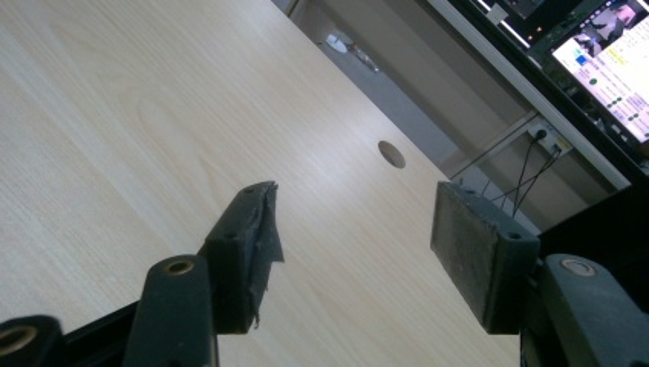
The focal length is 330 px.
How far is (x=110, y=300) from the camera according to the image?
0.17 meters

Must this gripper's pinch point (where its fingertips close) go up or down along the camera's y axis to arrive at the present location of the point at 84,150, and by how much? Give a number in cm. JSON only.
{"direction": "up", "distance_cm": 3.1}

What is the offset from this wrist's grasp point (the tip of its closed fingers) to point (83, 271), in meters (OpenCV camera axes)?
(-0.137, 0.038, 0.063)

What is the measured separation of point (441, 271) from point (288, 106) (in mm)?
253

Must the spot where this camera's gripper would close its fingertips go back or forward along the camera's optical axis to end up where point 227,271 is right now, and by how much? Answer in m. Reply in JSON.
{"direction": "back", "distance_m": 0.042}

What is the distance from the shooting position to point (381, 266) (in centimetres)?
31.4

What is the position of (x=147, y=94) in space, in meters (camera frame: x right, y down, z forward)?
(-0.145, -0.075, 0.273)

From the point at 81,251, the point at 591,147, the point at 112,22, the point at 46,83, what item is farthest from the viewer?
the point at 591,147

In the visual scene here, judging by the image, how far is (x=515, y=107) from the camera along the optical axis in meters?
1.45

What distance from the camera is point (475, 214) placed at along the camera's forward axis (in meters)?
0.08

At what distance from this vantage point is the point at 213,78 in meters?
0.33

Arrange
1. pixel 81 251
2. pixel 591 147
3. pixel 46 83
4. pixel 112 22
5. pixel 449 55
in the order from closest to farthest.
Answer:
pixel 81 251 → pixel 46 83 → pixel 112 22 → pixel 591 147 → pixel 449 55

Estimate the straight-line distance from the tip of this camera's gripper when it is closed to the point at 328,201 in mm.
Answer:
214

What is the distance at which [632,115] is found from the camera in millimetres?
1134

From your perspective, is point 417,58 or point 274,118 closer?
point 274,118

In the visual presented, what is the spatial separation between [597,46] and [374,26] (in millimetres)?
896

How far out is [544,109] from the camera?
43.30 inches

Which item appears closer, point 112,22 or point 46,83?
point 46,83

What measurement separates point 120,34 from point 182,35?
66 millimetres

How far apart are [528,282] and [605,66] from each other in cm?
145.3

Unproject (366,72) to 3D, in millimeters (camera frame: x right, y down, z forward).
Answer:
(309, -801, 2365)

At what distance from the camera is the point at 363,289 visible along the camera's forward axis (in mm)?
284

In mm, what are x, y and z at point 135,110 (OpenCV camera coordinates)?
(-145, -57, 256)

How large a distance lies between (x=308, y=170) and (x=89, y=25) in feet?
0.75

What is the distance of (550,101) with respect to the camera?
1.03 m

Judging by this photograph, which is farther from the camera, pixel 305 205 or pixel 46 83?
pixel 305 205

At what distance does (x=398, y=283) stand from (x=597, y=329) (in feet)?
0.90
